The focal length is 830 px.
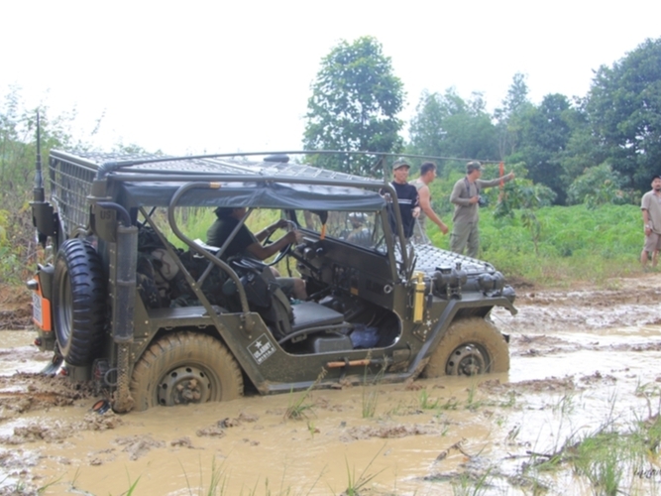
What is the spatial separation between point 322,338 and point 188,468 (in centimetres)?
171

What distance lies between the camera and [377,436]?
5.00m

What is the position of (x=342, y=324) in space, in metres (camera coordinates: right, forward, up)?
(0.08, 5.92, -0.55)

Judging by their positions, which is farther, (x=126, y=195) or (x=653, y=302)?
(x=653, y=302)

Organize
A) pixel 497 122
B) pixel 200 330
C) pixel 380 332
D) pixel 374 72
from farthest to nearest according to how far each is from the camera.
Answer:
pixel 497 122 > pixel 374 72 > pixel 380 332 > pixel 200 330

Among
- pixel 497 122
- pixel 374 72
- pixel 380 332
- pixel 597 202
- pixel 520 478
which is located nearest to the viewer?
pixel 520 478

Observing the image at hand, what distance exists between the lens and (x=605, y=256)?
14.7 metres

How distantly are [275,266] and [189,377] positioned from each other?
6.91ft

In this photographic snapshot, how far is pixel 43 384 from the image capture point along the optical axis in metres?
5.75

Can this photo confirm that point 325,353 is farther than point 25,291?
No

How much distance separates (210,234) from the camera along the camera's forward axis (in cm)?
592

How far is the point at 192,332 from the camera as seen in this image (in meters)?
5.31

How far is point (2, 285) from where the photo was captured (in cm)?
918

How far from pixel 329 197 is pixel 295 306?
1122 mm

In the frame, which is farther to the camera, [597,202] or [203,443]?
[597,202]

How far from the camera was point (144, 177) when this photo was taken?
16.1 ft

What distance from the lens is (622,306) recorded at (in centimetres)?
1029

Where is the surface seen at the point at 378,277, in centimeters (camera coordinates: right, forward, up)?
(35, 610, -21)

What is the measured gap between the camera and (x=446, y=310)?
6069 millimetres

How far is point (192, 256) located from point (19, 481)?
217 cm

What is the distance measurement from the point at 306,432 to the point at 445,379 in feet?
5.08

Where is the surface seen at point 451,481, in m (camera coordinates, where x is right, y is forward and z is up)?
(0.62, 4.28, -1.20)

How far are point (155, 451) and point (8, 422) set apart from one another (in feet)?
3.57
